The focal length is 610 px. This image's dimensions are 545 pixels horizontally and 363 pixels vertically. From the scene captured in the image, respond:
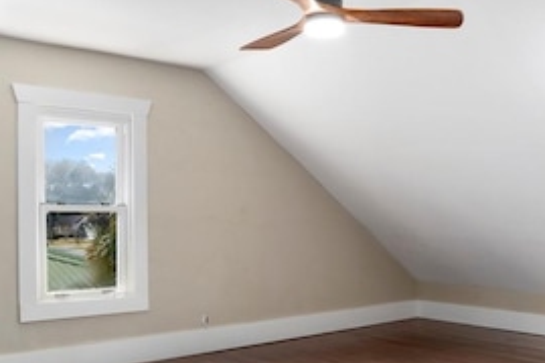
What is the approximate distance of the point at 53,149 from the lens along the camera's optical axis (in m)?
4.97

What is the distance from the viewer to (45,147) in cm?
491

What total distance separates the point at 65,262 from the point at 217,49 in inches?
84.2

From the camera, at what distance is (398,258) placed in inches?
295

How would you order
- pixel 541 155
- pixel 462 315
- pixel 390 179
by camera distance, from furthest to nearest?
pixel 462 315, pixel 390 179, pixel 541 155

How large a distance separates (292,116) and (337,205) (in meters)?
1.54

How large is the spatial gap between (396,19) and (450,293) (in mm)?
5067

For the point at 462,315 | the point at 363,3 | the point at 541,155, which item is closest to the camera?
the point at 363,3

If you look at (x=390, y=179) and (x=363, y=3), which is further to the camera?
(x=390, y=179)

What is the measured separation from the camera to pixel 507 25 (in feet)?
12.5

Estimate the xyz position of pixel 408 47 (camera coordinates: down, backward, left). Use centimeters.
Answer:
(-91, -435, -93)

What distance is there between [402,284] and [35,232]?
4613 millimetres

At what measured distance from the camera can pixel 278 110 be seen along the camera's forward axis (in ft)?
19.2

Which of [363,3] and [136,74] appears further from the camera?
[136,74]

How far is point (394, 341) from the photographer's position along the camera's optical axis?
6.21 meters

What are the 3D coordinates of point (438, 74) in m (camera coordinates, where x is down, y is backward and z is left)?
(-0.75, -4.46, -1.17)

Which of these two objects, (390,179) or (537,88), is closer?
(537,88)

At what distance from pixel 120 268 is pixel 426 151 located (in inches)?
111

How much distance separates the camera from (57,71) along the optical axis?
16.2 feet

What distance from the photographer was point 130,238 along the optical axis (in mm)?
5225

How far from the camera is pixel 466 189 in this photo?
5.52 m

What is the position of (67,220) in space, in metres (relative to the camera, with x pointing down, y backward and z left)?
(0.33, -4.98, 1.68)

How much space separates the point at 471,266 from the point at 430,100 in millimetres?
2700
